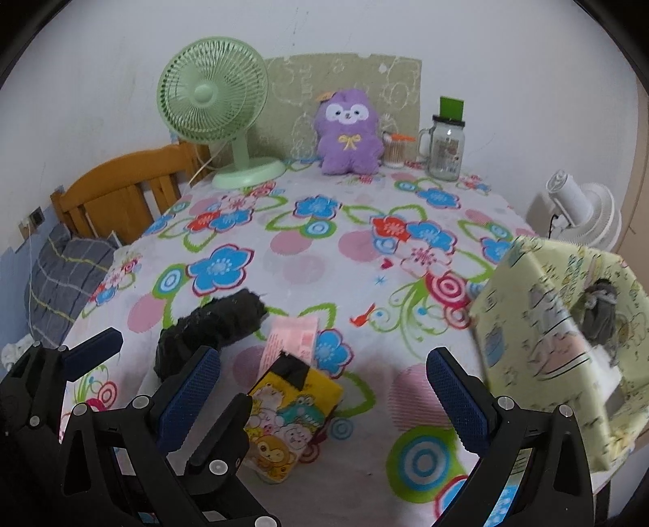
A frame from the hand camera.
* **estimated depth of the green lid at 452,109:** 36.5 centimeters
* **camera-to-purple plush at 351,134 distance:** 44.1 centimeters
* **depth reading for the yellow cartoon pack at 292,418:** 12.8 centimeters
